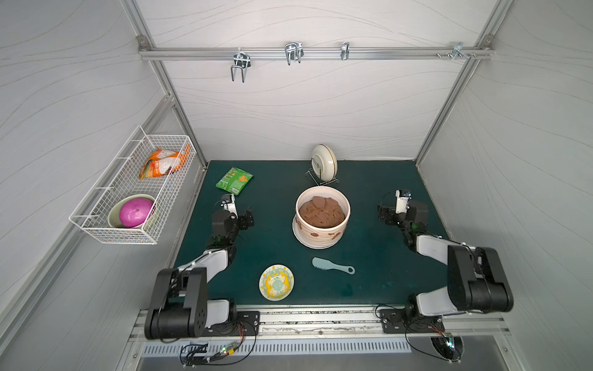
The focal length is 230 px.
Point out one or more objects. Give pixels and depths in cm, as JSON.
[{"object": "white ceramic pot with mud", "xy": [321, 217], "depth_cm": 89.0}, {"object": "yellow teal patterned bowl", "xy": [276, 281], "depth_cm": 83.1}, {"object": "green snack packet", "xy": [234, 181], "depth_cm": 111.5}, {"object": "cream plate on rack", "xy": [324, 164], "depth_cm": 101.2}]
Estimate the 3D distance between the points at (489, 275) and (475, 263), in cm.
3.2
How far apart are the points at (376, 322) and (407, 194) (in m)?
0.45
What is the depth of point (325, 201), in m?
0.93
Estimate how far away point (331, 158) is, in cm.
99.7
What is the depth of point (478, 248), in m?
0.50
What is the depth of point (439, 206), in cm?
110.6
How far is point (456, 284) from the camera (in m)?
0.47
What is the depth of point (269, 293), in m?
0.80
